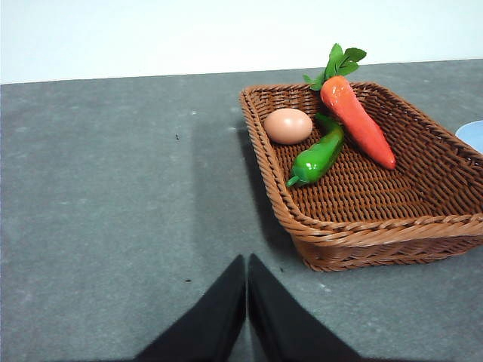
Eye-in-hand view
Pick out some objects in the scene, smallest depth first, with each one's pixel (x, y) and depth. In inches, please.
brown wicker basket: [361, 213], 12.6 in
green pepper: [314, 162], 13.3 in
brown egg: [286, 126], 16.2 in
orange carrot: [336, 93], 16.5 in

